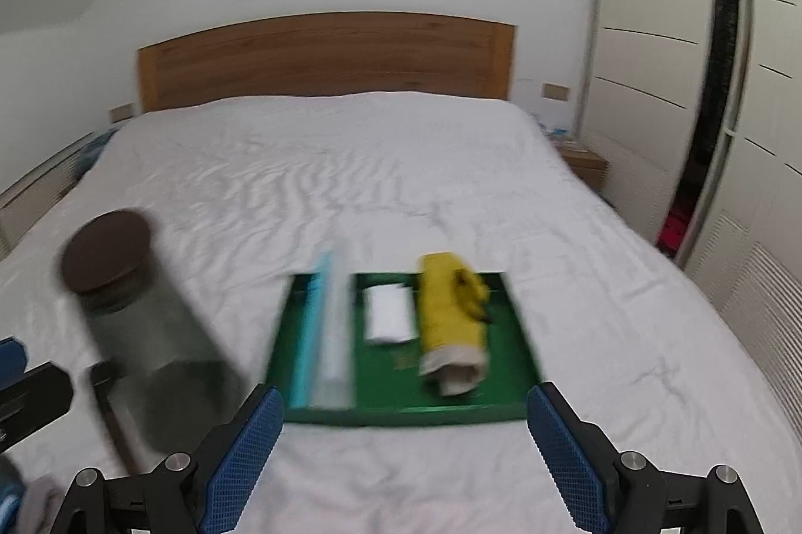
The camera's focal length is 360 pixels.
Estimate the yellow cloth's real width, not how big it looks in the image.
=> My estimate is 8.7 cm.
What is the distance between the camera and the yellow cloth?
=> 43.9 cm, roughly.
